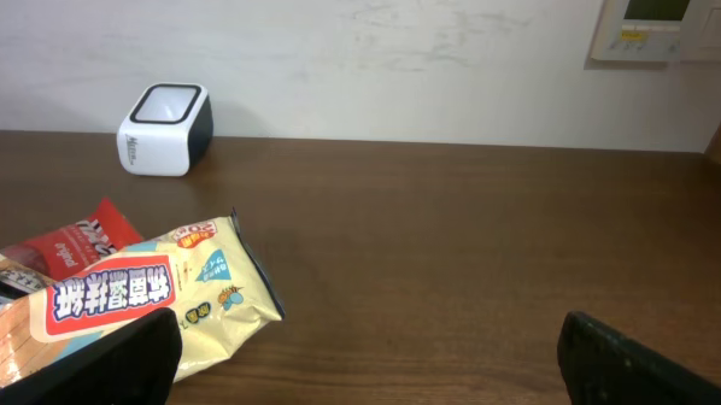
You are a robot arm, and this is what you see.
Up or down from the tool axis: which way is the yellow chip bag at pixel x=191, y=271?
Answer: down
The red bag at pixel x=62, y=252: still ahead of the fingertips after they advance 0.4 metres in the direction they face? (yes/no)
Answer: no
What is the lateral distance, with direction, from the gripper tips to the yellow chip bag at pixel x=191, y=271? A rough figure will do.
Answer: left 0.13 metres
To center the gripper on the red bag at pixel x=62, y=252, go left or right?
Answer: left
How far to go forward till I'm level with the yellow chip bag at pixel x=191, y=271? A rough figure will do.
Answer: 0.16 metres
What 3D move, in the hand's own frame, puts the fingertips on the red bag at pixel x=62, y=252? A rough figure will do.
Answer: left 0.25 metres, down 0.11 metres, forward 0.19 metres
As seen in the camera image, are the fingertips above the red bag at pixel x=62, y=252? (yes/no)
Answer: no
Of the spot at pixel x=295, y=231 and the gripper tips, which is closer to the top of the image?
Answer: the spot at pixel x=295, y=231
